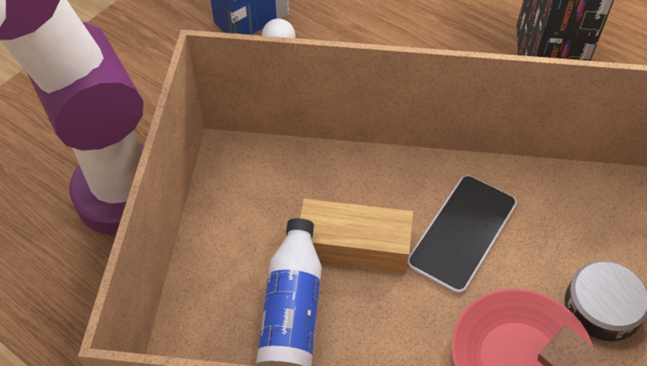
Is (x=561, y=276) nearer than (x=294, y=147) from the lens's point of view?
Yes

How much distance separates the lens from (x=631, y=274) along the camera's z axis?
851mm

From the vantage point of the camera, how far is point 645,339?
0.844 metres

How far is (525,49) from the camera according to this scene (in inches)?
41.06

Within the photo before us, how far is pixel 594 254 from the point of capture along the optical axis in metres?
0.906

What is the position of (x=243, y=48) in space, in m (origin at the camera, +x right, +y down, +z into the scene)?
(-0.092, -0.155, 0.891)

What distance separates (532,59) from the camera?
2.821 feet

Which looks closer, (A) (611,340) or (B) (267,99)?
(A) (611,340)

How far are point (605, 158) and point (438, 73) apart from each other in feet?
0.851

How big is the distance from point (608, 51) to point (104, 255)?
742mm

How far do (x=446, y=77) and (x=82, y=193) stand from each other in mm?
450

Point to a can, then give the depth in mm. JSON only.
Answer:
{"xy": [607, 300], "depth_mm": 832}

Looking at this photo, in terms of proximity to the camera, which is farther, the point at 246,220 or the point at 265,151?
the point at 265,151

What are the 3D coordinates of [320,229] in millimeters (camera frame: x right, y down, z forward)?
(-4, 53, 878)

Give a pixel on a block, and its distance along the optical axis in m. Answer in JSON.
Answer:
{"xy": [359, 234], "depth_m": 0.874}

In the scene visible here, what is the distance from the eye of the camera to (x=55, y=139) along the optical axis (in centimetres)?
101.4

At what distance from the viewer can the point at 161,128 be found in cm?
81.8

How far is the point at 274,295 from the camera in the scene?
31.57 inches

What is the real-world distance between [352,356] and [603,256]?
0.319 meters
